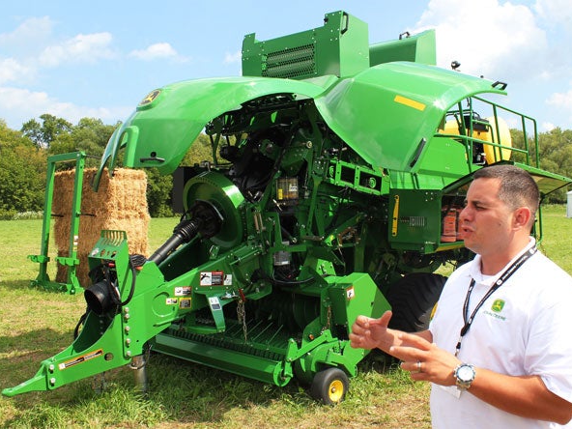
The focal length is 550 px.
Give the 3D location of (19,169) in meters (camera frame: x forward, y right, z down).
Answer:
(42.77, -20.81, -3.51)

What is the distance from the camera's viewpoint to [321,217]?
5.44m

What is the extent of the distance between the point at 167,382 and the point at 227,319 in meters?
0.97

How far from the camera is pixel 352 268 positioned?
6.32m

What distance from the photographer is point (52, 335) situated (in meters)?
7.43

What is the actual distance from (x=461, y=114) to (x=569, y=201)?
122 feet

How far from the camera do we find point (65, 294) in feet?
32.7

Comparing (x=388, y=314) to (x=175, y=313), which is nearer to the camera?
(x=388, y=314)

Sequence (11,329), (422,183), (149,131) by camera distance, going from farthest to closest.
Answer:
(11,329) → (422,183) → (149,131)

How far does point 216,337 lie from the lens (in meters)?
5.60

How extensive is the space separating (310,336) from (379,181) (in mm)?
1824

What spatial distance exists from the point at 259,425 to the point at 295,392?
2.25 ft

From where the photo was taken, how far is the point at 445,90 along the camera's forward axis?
15.8 ft

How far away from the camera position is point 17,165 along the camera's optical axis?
42993 mm

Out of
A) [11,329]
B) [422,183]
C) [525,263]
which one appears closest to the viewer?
[525,263]

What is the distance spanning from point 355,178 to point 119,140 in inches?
89.4

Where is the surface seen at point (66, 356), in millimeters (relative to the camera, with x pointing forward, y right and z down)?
(4497, -1807, 1163)

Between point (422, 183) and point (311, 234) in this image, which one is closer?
point (311, 234)

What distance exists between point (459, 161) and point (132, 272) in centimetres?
424

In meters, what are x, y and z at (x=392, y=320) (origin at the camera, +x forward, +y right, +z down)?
(5.91, 1.16, 1.14)

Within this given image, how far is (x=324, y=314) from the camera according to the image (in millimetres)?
5175

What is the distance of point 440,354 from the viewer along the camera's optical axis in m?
1.83

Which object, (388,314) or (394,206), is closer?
(388,314)
